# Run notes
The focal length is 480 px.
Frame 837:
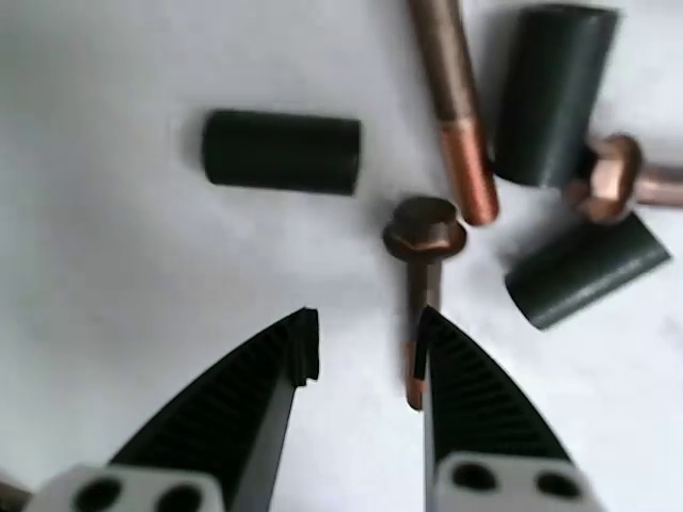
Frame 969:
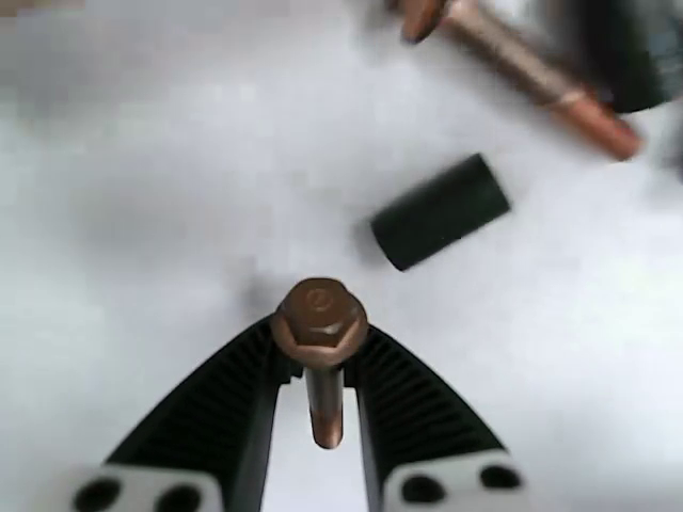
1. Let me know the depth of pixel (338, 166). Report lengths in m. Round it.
0.12 metres
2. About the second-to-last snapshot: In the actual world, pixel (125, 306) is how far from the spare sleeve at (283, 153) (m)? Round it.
0.09 metres
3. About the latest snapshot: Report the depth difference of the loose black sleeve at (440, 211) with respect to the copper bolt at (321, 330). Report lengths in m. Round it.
0.03 metres
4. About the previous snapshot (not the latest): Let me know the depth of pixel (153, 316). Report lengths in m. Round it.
0.16 metres
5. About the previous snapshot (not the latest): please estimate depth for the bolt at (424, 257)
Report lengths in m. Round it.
0.13 metres
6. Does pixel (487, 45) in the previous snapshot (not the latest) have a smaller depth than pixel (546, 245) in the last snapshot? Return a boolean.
True
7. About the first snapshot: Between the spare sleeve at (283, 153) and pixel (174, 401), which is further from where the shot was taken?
The spare sleeve at (283, 153)
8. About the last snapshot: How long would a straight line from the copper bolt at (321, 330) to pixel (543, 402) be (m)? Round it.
0.12 metres
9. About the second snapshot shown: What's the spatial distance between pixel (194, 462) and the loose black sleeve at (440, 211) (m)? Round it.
0.08 metres
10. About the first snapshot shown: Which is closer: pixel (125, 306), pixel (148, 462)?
Pixel (148, 462)
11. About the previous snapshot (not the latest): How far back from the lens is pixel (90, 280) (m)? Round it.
0.16 metres
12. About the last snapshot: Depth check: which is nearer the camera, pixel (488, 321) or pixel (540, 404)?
Pixel (488, 321)
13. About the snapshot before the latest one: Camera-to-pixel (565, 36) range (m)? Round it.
0.10 metres
